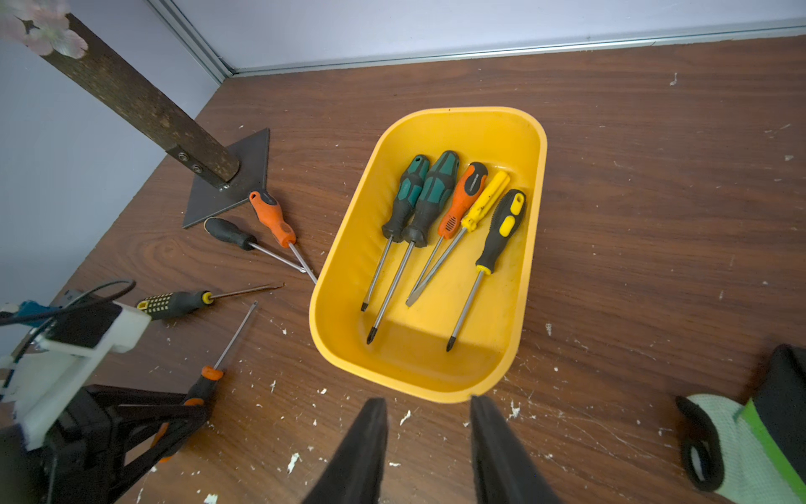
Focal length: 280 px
Input: If the gripper were to line up with the storage box at pixel (x=349, y=245), would it shift left or right?
Output: left
Input: Suppose you drive the end effector forward by 4.2 inches. Would you still come up short of the storage box at pixel (x=349, y=245)?
Output: yes
